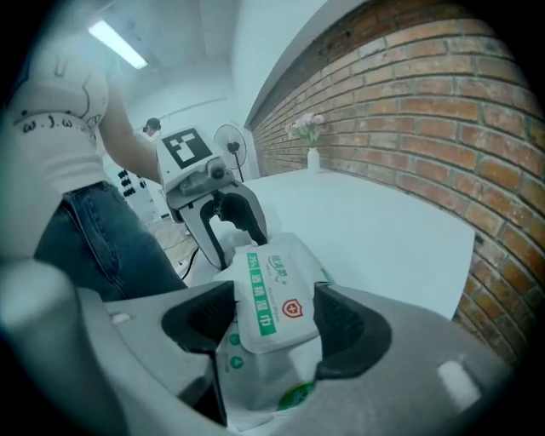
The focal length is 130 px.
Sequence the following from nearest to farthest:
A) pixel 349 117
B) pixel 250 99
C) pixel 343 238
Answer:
pixel 343 238 → pixel 349 117 → pixel 250 99

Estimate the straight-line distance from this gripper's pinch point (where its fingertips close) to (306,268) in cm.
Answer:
5.3

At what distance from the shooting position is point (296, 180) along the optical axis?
58.5 cm

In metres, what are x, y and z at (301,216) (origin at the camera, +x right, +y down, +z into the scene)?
(0.071, 0.000, 0.305)

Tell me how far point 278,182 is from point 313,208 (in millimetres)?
306

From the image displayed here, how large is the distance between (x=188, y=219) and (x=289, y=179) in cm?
53.9

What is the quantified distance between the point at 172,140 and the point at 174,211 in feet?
0.314

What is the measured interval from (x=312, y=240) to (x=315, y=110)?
2.480 feet

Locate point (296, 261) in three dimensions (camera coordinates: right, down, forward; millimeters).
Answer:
(28, 52, 141)

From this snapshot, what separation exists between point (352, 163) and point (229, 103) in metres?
2.878

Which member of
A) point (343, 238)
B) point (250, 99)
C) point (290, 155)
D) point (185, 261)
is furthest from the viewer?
point (185, 261)

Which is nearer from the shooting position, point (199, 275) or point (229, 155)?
point (199, 275)

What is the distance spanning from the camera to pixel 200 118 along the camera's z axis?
6.745 feet

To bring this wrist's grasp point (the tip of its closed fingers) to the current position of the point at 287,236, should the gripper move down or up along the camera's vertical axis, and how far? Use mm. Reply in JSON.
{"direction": "up", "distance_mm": 24}

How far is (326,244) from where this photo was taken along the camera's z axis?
0.215 metres

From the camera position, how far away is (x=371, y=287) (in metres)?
0.129

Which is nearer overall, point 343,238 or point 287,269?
point 287,269

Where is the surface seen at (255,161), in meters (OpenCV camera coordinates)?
(-0.377, -1.193, 2.623)

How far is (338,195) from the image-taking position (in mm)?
372

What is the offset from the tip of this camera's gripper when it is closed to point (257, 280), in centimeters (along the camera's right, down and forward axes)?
(-0.8, 1.1, 1.3)

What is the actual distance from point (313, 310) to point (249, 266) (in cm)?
7.5

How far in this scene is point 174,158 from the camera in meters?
0.128

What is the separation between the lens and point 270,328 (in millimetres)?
76

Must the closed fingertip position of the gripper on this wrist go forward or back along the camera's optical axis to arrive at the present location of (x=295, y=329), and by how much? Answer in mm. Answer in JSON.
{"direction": "back", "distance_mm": 40}

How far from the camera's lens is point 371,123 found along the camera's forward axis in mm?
336

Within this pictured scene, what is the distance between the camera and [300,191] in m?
0.450

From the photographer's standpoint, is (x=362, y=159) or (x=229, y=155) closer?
(x=362, y=159)
